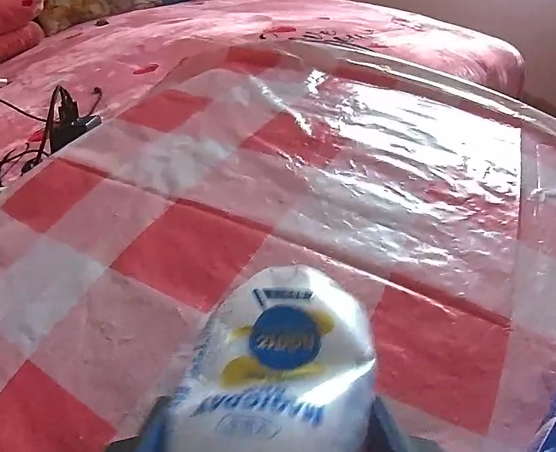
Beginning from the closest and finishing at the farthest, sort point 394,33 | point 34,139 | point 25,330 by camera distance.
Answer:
1. point 25,330
2. point 34,139
3. point 394,33

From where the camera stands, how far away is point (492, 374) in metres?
0.124

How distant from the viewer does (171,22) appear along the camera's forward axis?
1132 millimetres

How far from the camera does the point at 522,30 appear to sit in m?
1.826

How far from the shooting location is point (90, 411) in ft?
0.382

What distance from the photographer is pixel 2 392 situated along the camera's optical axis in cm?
11.9

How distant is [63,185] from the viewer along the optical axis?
219 mm

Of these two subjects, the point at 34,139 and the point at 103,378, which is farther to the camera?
the point at 34,139

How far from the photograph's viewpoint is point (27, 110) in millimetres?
667

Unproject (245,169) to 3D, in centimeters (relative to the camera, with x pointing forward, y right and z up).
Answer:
(22.1, -1.8, 3.2)

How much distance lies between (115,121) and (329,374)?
252mm

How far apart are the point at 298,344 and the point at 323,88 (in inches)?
9.87

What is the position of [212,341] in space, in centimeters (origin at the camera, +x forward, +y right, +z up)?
(11.6, -2.0, -3.5)

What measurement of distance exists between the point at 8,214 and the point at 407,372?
23.3cm

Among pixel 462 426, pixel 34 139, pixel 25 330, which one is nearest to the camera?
pixel 462 426

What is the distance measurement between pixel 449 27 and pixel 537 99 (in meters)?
1.194

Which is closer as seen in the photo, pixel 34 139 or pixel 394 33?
pixel 34 139

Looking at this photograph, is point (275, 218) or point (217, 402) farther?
point (275, 218)

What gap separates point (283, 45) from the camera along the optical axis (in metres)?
0.372

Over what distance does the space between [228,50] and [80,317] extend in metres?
0.316

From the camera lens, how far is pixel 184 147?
0.242m

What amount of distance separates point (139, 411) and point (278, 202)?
119 millimetres

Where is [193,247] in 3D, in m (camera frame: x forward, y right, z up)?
(0.175, -0.038, -0.009)
